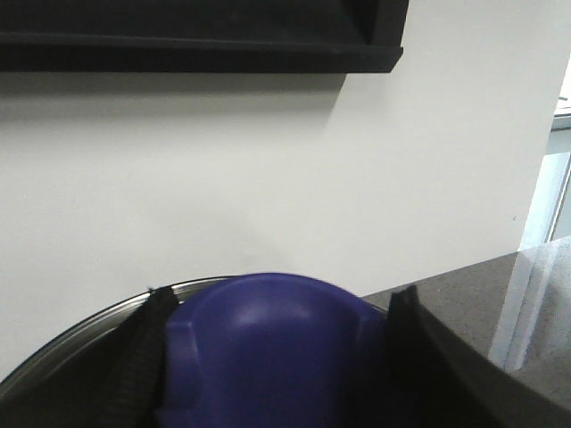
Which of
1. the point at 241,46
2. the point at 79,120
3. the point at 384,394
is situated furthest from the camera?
the point at 79,120

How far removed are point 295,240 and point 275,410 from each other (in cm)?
39.2

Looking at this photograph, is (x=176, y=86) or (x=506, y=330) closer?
(x=176, y=86)

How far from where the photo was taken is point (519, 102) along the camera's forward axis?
61.2 centimetres

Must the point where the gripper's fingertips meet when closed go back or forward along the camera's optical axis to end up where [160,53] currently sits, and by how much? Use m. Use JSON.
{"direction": "forward", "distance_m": 0.180}

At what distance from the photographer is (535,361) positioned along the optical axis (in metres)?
0.49

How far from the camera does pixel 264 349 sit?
0.11 m

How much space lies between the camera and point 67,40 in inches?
10.54

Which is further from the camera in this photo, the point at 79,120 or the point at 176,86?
the point at 176,86

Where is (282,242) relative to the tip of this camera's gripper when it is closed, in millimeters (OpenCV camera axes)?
(-4, 18, 372)

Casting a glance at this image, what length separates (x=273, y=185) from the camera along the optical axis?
1.501 ft

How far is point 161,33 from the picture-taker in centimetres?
30.2

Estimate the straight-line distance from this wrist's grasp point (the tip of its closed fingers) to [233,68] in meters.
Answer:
0.25

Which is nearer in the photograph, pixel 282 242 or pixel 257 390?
pixel 257 390

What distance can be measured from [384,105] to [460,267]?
1.039 feet

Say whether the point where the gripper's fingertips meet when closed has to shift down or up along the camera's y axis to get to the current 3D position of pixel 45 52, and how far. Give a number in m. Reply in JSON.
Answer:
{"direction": "up", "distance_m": 0.119}

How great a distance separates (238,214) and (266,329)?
1.115 ft

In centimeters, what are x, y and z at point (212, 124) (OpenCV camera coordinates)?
(-6.7, -6.6, 40.4)

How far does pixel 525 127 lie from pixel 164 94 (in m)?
0.52

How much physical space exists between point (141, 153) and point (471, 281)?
0.49 metres

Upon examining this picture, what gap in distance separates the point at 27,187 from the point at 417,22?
1.347ft

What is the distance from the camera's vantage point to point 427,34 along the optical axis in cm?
49.1

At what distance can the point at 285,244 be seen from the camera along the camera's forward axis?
49.1 cm

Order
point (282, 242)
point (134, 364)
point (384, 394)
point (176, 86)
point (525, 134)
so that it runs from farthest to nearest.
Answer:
point (525, 134)
point (282, 242)
point (176, 86)
point (384, 394)
point (134, 364)

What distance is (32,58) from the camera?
26.5 cm

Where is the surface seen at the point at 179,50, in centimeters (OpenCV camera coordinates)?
(-7.2, -9.9, 30.1)

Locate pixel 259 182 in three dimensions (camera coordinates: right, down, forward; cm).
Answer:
(-2.7, -1.4, 44.8)
